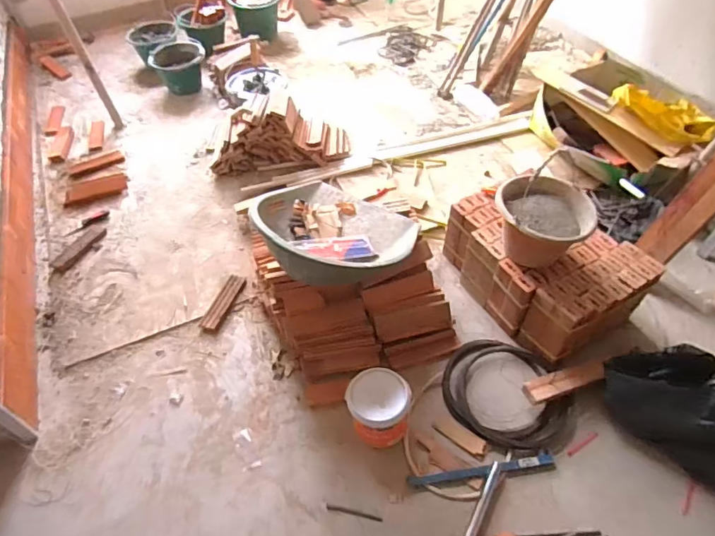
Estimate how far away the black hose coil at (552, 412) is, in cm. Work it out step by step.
Edge pixels: (442, 398), (573, 398)
True span ≈ 36.5 cm
Span in the image = 573 - 442 = 131 px
Focal length ≈ 500 px
Distance = focal length · true span / span in the image = 500 · 36.5 / 131 = 139.3 cm
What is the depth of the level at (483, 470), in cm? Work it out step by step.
Edge pixels: (410, 485), (555, 460)
True span ≈ 37.3 cm
Span in the image = √((555 - 410)² + (485 - 460)²) = 147 px
Distance = focal length · true span / span in the image = 500 · 37.3 / 147 = 126.9 cm
